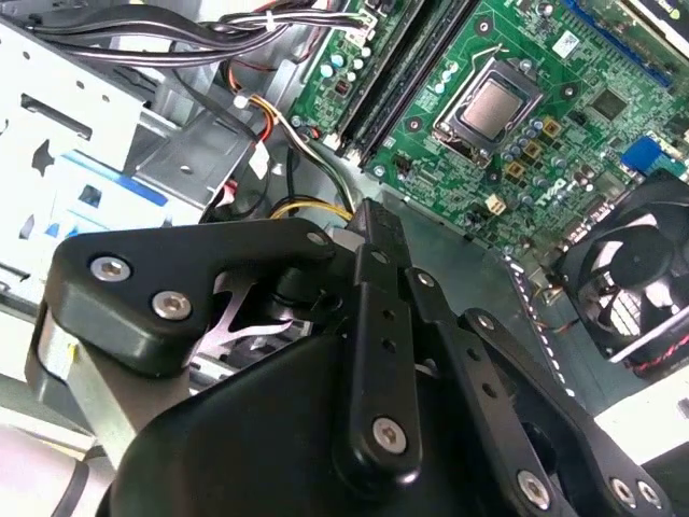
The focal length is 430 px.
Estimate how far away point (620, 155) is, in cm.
31.0
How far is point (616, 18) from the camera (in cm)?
21.7
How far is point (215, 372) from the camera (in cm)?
24.4
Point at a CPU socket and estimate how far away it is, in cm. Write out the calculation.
Pixel: (498, 97)
Edge pixels: (461, 88), (510, 130)
Apparent size = sqrt((510 - 461)^2 + (130 - 88)^2) = 65 px
Physical size ≈ 4.7 cm
Distance from the camera = focal length * physical size / apparent size = 430 * 4.7 / 65 = 31.1 cm
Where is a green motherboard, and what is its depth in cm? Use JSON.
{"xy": [508, 137], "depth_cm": 30.7}
